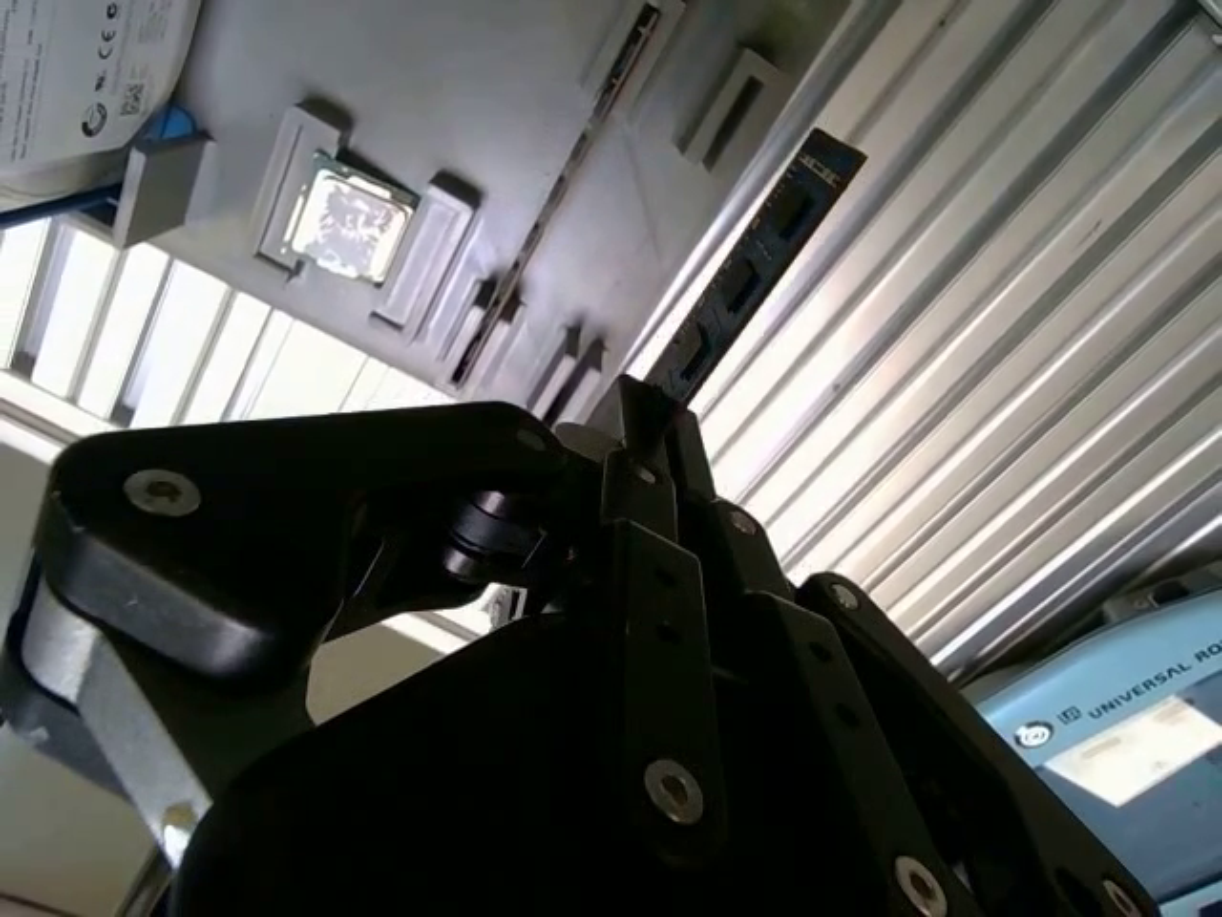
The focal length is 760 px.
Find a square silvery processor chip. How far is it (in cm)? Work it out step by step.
Location: (350, 220)
Edges: (327, 270), (369, 176)
Span in the image = sqrt((369 - 327)^2 + (270 - 176)^2) = 103 px
True span: about 3.6 cm
Depth = focal length * true span / span in the image = 760 * 3.6 / 103 = 26.6 cm
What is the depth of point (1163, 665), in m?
0.319
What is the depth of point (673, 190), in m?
0.256
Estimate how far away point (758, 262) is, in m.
0.139
